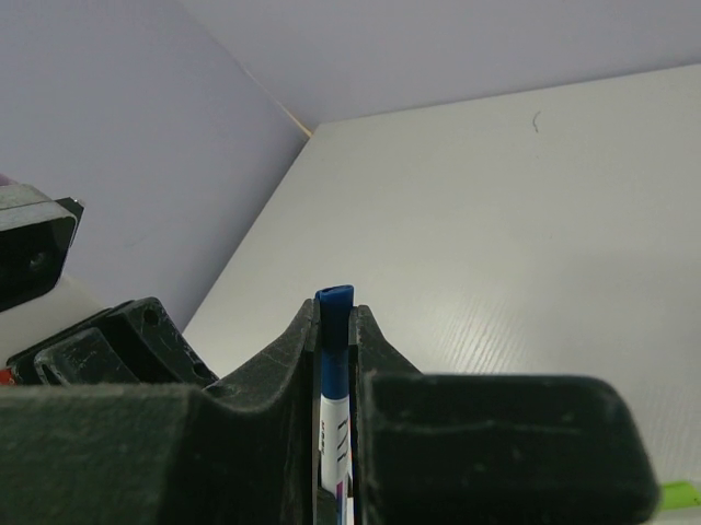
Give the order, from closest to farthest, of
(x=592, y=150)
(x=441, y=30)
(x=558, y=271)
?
(x=558, y=271)
(x=592, y=150)
(x=441, y=30)

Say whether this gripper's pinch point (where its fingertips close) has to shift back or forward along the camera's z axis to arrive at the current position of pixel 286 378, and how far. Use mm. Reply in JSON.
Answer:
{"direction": "back", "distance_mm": 68}

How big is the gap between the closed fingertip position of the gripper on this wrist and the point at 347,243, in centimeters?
45.5

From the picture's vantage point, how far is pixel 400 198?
58.7 centimetres

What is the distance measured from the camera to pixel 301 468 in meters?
0.090

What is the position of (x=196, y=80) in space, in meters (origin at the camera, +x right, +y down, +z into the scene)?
(-0.291, -0.321, 0.767)

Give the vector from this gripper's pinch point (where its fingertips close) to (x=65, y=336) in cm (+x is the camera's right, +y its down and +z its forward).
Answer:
(-11.0, 1.3, 1.5)

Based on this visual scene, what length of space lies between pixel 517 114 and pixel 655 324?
0.318 m

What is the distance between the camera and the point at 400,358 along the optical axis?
94 millimetres

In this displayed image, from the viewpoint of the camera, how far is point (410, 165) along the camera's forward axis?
615mm

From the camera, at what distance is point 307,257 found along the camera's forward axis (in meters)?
0.643

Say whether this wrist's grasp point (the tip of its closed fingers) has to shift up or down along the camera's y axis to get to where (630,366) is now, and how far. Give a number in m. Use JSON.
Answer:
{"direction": "down", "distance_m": 0.063}

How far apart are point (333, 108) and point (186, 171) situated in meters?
0.292

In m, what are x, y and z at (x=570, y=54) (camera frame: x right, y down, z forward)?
(0.239, -0.233, 0.482)

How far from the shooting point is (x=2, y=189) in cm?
15.3

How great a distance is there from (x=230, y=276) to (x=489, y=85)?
1.680 ft

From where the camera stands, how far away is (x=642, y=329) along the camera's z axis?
32.3cm

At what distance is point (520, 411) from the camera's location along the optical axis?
0.032 metres

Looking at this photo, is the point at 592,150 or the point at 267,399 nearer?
the point at 267,399

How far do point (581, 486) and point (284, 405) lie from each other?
2.00 inches

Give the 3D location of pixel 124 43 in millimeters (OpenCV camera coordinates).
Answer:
(-377, -348, 684)

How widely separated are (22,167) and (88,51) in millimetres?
203

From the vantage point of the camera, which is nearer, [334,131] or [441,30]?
[441,30]

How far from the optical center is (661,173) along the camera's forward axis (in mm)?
382

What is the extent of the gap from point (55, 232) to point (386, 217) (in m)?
0.451

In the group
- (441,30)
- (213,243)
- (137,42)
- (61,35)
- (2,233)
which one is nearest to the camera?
(2,233)
